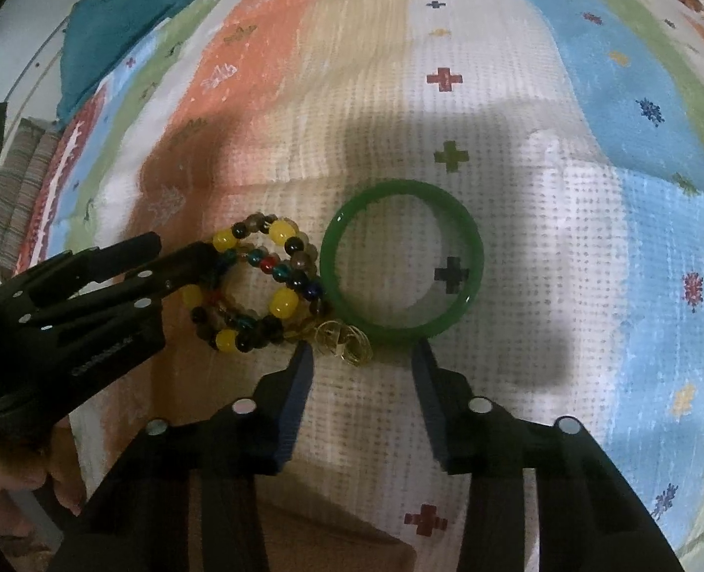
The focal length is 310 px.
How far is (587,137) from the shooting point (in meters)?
0.11

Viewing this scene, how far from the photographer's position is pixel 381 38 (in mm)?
161

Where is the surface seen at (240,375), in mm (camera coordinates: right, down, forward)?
(-57, 46, 143)

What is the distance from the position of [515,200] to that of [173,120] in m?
0.27

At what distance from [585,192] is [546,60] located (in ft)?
0.34

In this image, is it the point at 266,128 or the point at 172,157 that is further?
the point at 172,157

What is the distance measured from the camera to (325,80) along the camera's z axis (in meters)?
0.16

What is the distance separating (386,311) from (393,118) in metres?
0.10

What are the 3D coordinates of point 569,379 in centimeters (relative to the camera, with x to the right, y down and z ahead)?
(8.9, 4.0, 9.8)

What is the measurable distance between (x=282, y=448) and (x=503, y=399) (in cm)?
8.8

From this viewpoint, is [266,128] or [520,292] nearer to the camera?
[520,292]

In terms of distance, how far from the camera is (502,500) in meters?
0.04

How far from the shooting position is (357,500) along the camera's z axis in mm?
116

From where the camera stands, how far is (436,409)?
0.08 meters

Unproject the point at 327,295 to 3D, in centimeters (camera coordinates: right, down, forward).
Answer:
(-1.1, 0.4, 13.7)

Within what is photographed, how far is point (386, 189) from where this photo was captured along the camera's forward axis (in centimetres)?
13.7

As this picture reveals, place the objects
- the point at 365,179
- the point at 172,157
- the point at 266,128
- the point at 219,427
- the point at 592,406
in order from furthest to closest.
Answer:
the point at 172,157, the point at 266,128, the point at 365,179, the point at 592,406, the point at 219,427

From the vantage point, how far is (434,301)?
12.5 cm

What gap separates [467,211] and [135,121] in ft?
1.12

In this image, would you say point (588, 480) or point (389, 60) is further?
point (389, 60)

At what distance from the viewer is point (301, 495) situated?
0.12 meters

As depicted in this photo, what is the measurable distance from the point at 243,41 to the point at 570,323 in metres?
0.33

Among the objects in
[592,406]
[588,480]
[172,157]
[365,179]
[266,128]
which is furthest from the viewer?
[172,157]
